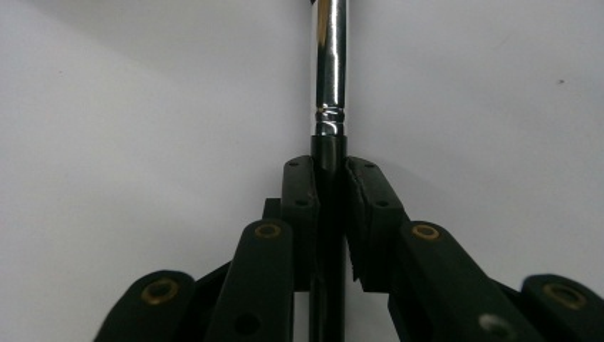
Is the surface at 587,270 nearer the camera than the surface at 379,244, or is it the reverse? the surface at 379,244
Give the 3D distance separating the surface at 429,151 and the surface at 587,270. approx. 7.3cm
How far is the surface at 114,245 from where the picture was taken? approx. 11.4cm
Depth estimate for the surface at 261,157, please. approx. 11.6cm
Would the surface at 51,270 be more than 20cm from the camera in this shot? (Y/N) N
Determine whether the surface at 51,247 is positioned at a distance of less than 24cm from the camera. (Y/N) Y
